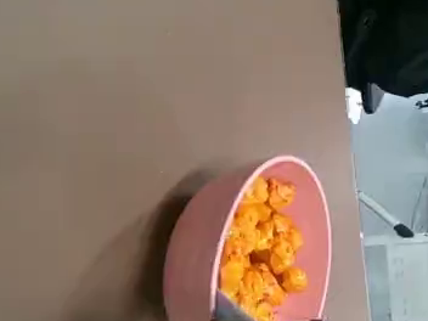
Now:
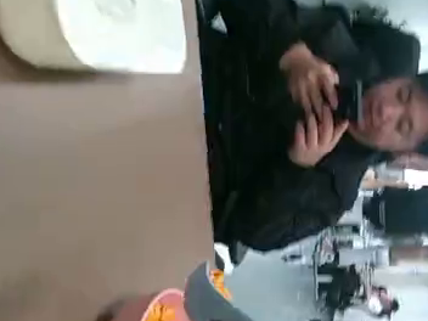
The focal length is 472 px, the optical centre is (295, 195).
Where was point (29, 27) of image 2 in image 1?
out of view
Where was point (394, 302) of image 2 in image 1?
out of view
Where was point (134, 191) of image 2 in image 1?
out of view
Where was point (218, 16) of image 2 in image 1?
out of view
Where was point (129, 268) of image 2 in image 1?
[216, 121]
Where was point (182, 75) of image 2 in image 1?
out of view
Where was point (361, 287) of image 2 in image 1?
out of view
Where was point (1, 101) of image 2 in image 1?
out of view
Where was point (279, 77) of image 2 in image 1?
out of view
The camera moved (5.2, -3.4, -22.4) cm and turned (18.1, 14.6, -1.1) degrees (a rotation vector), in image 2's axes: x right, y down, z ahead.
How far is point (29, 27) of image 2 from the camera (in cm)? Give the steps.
In image 1: out of view, so can't triangulate
Depth ≈ 31.2 cm
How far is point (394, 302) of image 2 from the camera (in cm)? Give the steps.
In image 1: out of view, so can't triangulate
Depth ≈ 726.8 cm
